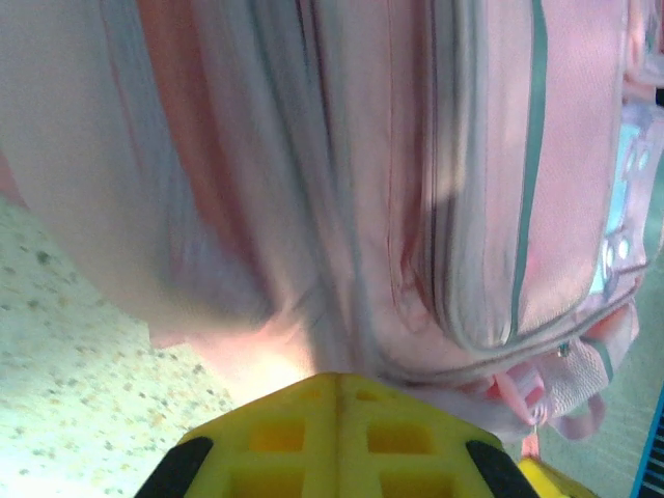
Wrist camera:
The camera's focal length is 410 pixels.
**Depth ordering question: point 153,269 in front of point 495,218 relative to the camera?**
yes

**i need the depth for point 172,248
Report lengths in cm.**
~13.8cm

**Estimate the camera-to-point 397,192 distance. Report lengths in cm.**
~14.6cm

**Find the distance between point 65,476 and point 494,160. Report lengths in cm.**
~19.7cm

